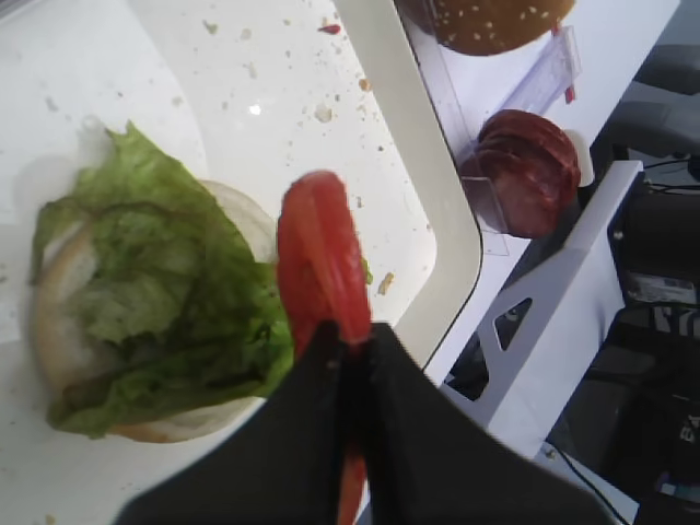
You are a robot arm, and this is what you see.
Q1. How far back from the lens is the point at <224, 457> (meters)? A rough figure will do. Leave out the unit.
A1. 0.07

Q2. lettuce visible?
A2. Yes

